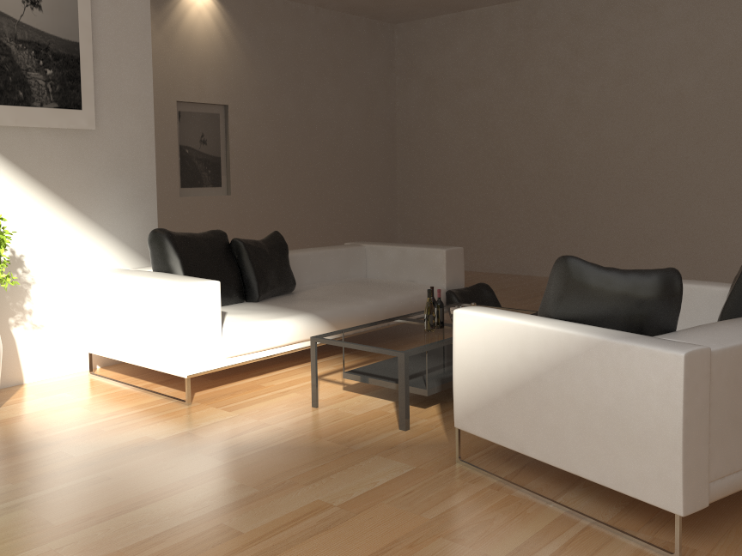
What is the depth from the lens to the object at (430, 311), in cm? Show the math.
Opposite edges: (430, 286), (430, 331)
Real span across the line of sight ≈ 27.2 cm
Apparent span = 331 - 286 = 45 px
Focal length ≈ 760 px
Depth = focal length × real span / apparent span = 760 × 27.2 / 45 = 459.4 cm
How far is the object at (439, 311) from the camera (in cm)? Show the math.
Opposite edges: (440, 289), (439, 328)
Real span across the line of sight ≈ 24.3 cm
Apparent span = √((440 - 439)² + (328 - 289)²) = 39 px
Depth = focal length × real span / apparent span = 760 × 24.3 / 39 = 473.5 cm
